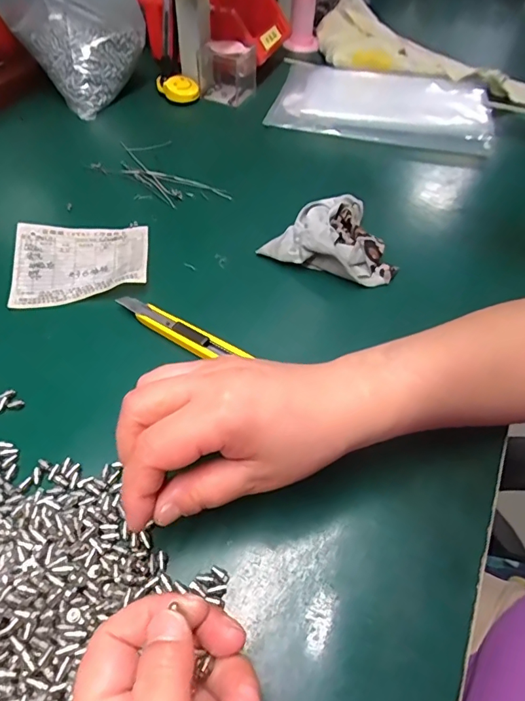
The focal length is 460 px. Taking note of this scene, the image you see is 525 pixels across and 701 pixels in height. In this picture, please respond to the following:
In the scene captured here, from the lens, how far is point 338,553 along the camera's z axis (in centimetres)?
25.4

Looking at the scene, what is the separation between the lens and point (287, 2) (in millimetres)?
716

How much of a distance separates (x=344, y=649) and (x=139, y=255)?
314 millimetres

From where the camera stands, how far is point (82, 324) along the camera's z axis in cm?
35.4

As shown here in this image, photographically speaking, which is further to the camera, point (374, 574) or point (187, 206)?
point (187, 206)

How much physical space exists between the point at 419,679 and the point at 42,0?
72.4cm

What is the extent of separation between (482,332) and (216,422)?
0.185m

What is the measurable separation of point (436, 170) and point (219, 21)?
13.67 inches

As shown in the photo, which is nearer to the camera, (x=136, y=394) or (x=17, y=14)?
(x=136, y=394)

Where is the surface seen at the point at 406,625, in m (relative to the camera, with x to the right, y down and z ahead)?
(0.073, 0.139, 0.234)

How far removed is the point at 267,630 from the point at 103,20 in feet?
2.093

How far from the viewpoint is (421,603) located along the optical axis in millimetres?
240

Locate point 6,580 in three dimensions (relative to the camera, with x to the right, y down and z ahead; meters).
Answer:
(-0.123, 0.110, 0.223)

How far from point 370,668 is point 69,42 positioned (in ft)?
2.169

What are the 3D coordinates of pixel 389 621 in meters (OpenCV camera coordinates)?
(0.064, 0.137, 0.234)

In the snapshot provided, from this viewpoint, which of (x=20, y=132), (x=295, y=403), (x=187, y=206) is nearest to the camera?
(x=295, y=403)

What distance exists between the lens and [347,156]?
1.721 ft

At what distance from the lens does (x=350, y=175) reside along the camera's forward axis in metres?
0.534

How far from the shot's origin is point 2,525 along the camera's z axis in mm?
253

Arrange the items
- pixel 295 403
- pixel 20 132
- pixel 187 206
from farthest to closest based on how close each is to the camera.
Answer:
pixel 20 132 > pixel 187 206 > pixel 295 403

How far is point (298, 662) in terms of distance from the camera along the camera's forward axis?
223mm

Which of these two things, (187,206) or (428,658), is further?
(187,206)

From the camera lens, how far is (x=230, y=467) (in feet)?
0.730
